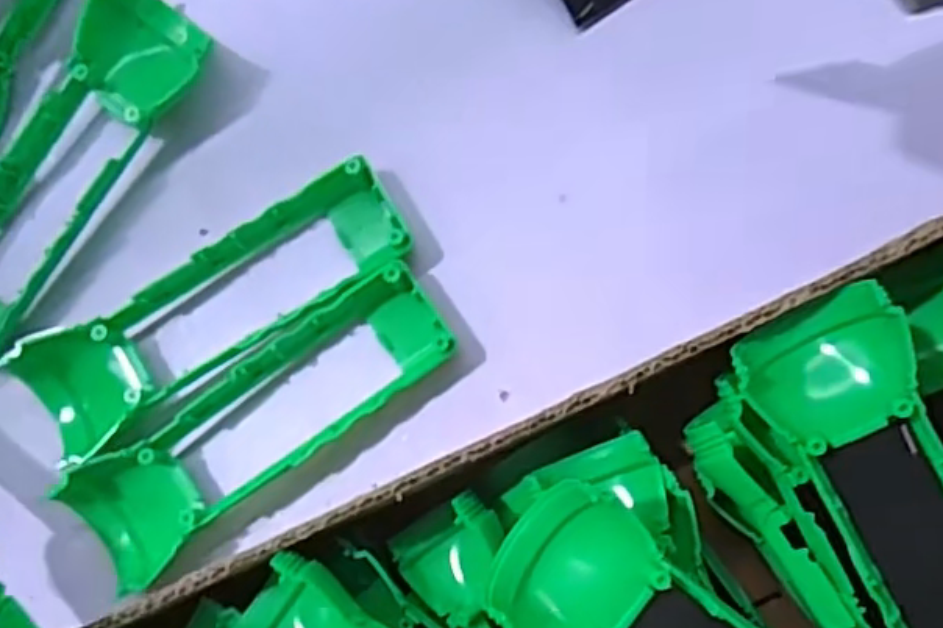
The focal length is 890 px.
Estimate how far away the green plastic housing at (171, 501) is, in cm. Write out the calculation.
Opposite edges: (93, 534), (432, 301)
Physical size ≈ 15.9 cm
Size in the image = √((432 − 93)² + (534 − 301)²) = 411 px
Distance = focal length × physical size / size in the image = 890 × 15.9 / 411 = 34.4 cm
